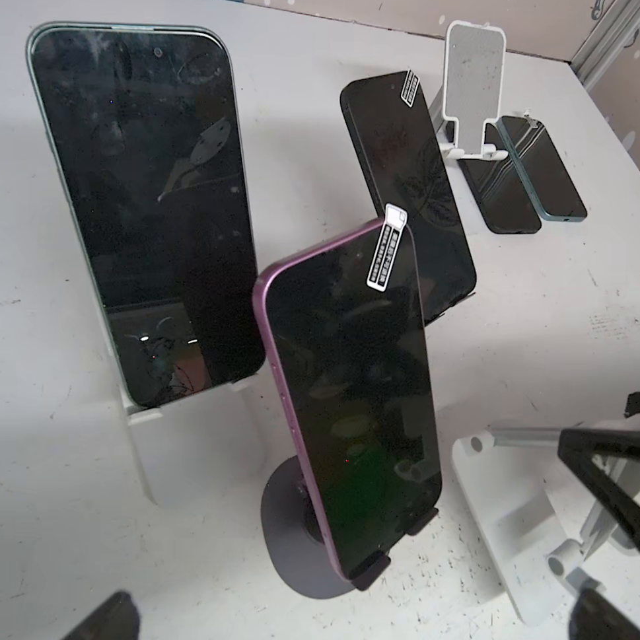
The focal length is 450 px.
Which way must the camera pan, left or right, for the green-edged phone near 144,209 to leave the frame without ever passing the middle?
Right.
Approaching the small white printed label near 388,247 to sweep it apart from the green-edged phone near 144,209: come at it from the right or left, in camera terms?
Left.
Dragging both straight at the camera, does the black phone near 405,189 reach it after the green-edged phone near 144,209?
Yes.
